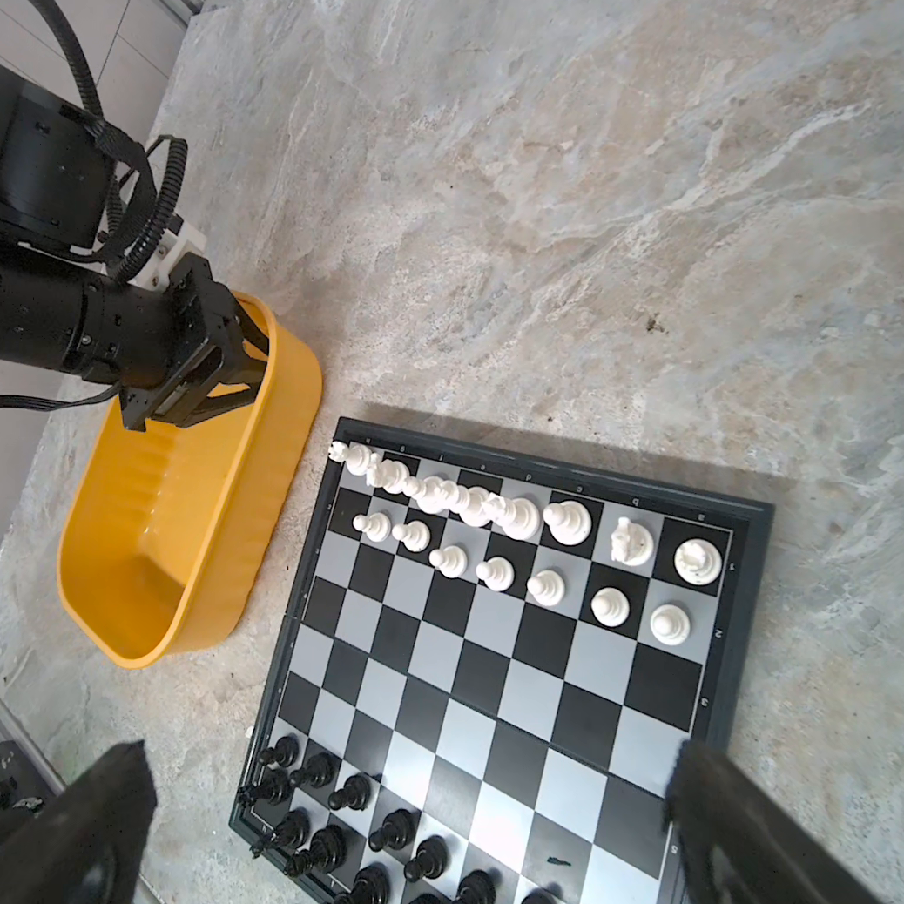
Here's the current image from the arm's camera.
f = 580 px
**Which horizontal direction in the camera image points from the white chessmen located at (695, 557) toward the black chessmen located at (428, 862): left or right?**
left

**Compared with the left side of the image, does the right side show more or less of the white chessmen located at (695, 557)?**
more

**Dragging the yellow tray located at (178, 502) to the left in the image: away from the centre or toward the centre?**
away from the centre

